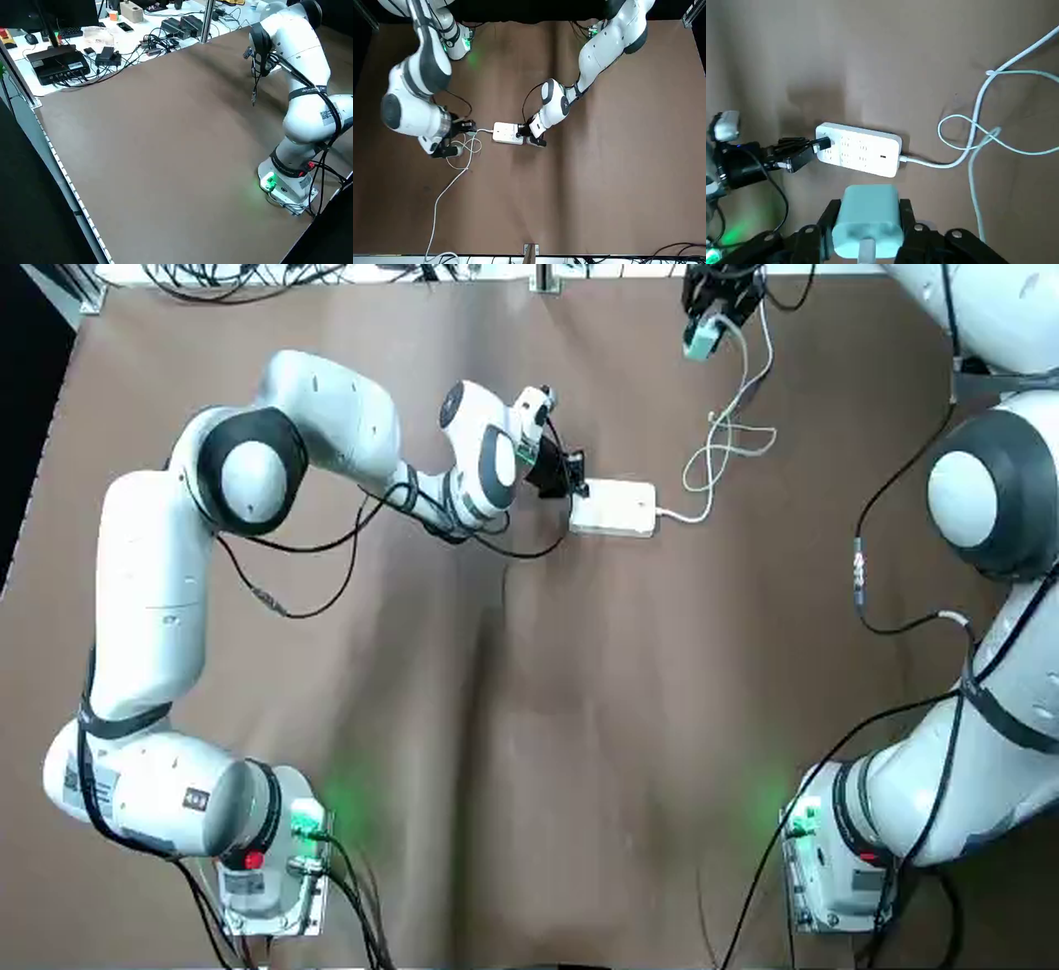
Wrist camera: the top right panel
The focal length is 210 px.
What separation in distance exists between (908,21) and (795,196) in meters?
0.508

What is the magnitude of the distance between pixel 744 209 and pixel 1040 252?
31.25 inches

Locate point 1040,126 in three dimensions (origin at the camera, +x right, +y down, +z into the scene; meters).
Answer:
(0.268, -0.012, 0.361)

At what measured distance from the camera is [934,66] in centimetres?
37.2

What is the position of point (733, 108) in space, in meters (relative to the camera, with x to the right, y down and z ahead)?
(-0.373, -0.061, 0.529)

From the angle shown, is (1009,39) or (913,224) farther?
(1009,39)

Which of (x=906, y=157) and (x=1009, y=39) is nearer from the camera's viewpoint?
(x=1009, y=39)

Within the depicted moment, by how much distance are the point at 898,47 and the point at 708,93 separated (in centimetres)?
49.4

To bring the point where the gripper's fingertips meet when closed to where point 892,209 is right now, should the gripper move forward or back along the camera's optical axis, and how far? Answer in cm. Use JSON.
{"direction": "back", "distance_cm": 2.0}

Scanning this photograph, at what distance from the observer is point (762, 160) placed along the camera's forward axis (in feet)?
1.178

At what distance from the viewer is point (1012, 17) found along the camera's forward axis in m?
0.318

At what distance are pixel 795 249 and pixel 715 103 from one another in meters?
0.610

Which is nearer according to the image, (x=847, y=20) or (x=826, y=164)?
(x=847, y=20)

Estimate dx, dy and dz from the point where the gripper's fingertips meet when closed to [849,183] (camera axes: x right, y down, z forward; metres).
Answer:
(-0.074, 0.068, 0.360)

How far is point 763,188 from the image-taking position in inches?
23.81

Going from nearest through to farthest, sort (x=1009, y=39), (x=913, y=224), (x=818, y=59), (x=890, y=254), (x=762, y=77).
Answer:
(x=913, y=224)
(x=890, y=254)
(x=1009, y=39)
(x=818, y=59)
(x=762, y=77)

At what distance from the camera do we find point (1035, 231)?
431 millimetres

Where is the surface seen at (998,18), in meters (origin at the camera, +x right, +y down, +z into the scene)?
(0.175, -0.176, 0.323)

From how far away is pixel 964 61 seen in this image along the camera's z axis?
35.6cm

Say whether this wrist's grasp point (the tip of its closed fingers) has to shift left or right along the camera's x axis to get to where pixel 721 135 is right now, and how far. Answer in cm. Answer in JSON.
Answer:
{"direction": "left", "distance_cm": 22.0}

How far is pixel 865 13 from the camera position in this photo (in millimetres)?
371

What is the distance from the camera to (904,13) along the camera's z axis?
354 mm

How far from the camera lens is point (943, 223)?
48.4 cm

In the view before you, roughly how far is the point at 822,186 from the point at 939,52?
1.359 ft

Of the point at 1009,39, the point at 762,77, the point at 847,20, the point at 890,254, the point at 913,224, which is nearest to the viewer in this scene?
the point at 913,224

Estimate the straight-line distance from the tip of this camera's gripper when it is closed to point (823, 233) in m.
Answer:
0.050

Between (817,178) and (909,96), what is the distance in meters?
0.314
